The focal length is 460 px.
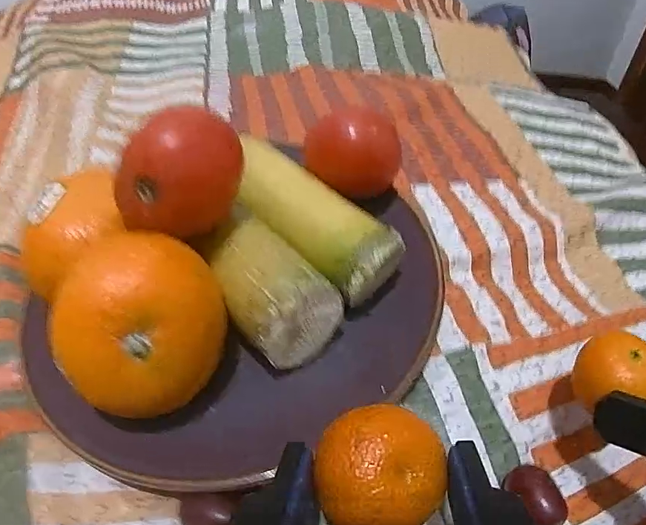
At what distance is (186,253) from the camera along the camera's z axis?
0.489 ft

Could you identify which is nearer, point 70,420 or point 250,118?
point 70,420

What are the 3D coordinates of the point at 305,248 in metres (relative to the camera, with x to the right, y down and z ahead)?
(-0.007, -0.006, 0.184)

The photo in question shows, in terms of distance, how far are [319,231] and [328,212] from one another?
11mm

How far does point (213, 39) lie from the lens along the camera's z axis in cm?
38.9

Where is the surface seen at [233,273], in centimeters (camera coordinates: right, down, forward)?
(-3.3, 0.3, 16.5)

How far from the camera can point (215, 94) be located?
32.4cm

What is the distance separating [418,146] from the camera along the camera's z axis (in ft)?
0.896

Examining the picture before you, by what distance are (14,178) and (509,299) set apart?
0.312 m

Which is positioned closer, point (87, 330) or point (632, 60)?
point (87, 330)

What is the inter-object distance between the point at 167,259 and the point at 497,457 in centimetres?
13.3

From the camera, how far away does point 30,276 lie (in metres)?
0.161

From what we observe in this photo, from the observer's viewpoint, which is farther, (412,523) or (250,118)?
(250,118)

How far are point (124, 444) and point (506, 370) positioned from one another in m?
0.150

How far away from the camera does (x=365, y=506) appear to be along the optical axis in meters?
0.095

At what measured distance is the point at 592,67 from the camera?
1738mm

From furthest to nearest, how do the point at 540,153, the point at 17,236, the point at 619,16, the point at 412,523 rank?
the point at 619,16 > the point at 540,153 > the point at 17,236 > the point at 412,523

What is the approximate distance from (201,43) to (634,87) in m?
2.071

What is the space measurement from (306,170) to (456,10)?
0.491 metres

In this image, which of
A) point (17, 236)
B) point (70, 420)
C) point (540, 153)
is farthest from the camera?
point (540, 153)

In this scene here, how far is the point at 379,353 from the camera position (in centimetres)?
17.0

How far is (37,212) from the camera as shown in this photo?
0.160m

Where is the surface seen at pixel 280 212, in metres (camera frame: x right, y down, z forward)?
(-0.018, -0.022, 0.194)
